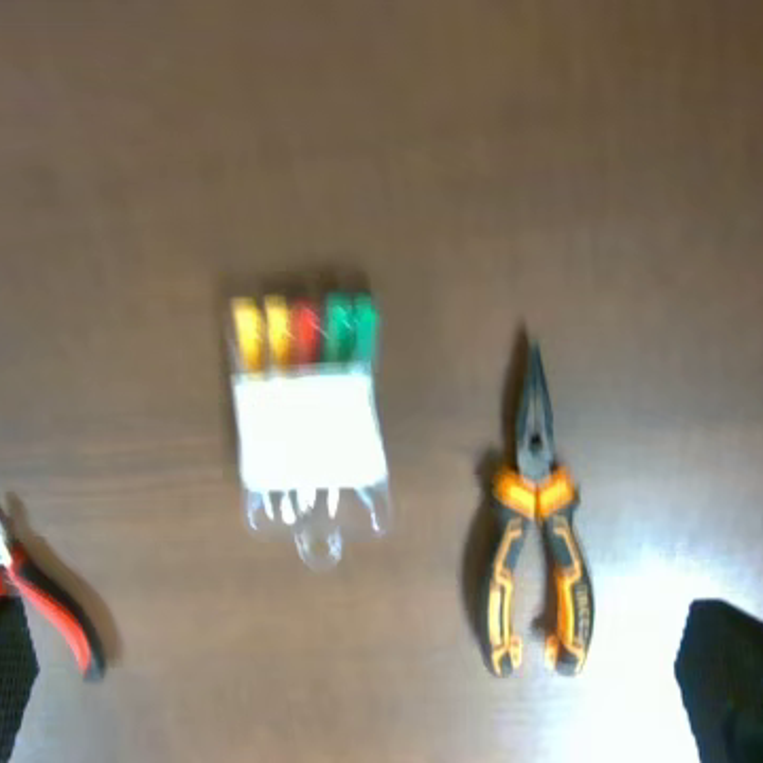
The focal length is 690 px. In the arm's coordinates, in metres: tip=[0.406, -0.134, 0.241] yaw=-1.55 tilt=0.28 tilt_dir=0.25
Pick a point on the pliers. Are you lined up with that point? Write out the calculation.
Pliers: at (7, 564)
Where the gripper would land: (382, 373)
Gap right in the picture: about -0.197 m
Gap up in the picture: about -0.107 m
Picture right, in the arm's axes = (cos(yaw), sin(yaw)) = (cos(-1.55), sin(-1.55)) = (0.021, -1.000)
Picture up, in the arm's axes = (-sin(yaw), cos(yaw)) = (1.000, 0.021)
Move = gap right * picture right + gap up * picture up = -0.197 * (0.021, -1.000) + (-0.107) * (1.000, 0.021) = (-0.111, 0.195) m
New position = tip + move = (0.406, -0.134) + (-0.111, 0.195) = (0.295, 0.061) m
Distance to move = sqrt((-0.111)^2 + 0.195^2) = 0.224 m
Lined up (within 0.02 m)? 0.224 >= 0.02, so no
